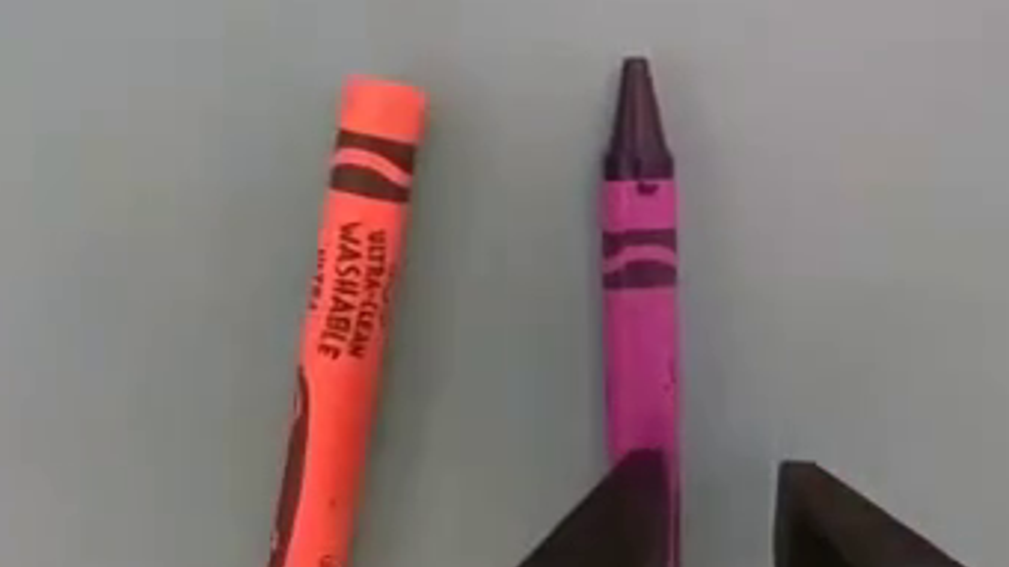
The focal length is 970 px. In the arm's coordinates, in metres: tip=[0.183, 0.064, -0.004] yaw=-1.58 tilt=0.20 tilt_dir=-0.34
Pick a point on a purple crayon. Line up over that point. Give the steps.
Purple crayon: pixel (639, 161)
Going straight down, the gripper lands at: (700, 484)
Error right in the image ≈ -0.008 m
Error up in the image ≈ 0.039 m
Image right, in the arm's axes = (cos(yaw), sin(yaw)) = (cos(-1.58), sin(-1.58)) = (-0.009, -1.000)
Image up, in the arm's axes = (-sin(yaw), cos(yaw)) = (1.000, -0.009)
Move = error right * image right + error up * image up = -0.008 * (-0.009, -1.000) + 0.039 * (1.000, -0.009) = (0.039, 0.008) m
Goal = tip + move = (0.183, 0.064) + (0.039, 0.008) = (0.222, 0.072) m
Distance to move = sqrt(0.039^2 + 0.008^2) = 0.040 m
Lined up already (within 0.02 m)? 0.040 >= 0.02, so no
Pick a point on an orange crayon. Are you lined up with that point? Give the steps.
Orange crayon: pixel (381, 108)
Going straight down, the gripper lands at: (700, 484)
Error right in the image ≈ -0.034 m
Error up in the image ≈ 0.044 m
Image right, in the arm's axes = (cos(yaw), sin(yaw)) = (cos(-1.58), sin(-1.58)) = (-0.009, -1.000)
Image up, in the arm's axes = (-sin(yaw), cos(yaw)) = (1.000, -0.009)
Move = error right * image right + error up * image up = -0.034 * (-0.009, -1.000) + 0.044 * (1.000, -0.009) = (0.044, 0.034) m
Goal = tip + move = (0.183, 0.064) + (0.044, 0.034) = (0.227, 0.098) m
Distance to move = sqrt(0.044^2 + 0.034^2) = 0.056 m
Lined up (within 0.02 m)? 0.056 >= 0.02, so no
